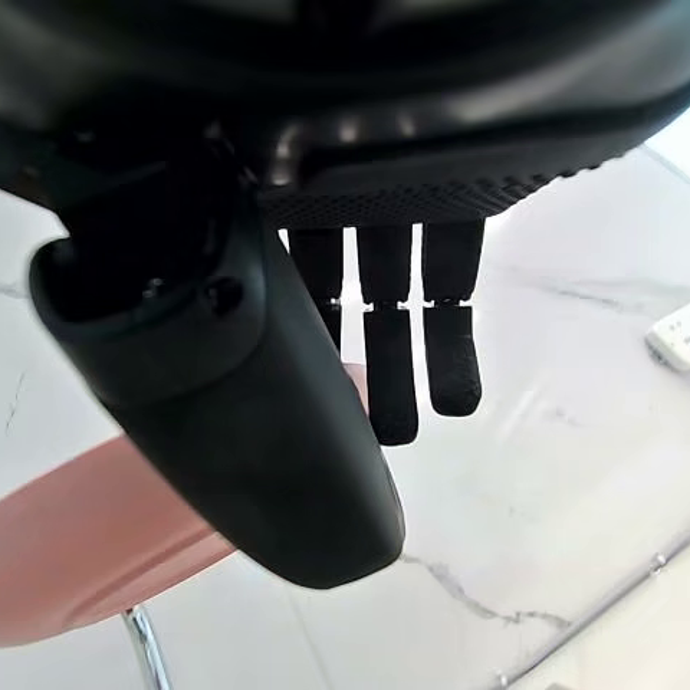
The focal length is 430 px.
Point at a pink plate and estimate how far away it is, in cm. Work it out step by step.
Location: (63, 554)
Opposite edges: (21, 486), (95, 621)
Apparent size = √((95 − 21)² + (621 − 486)²) = 154 px
True size ≈ 5.4 cm
Depth = focal length × true size / apparent size = 430 × 5.4 / 154 = 15.1 cm
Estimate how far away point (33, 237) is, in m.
0.730
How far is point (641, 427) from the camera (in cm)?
58.5
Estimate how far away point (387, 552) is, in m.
0.089
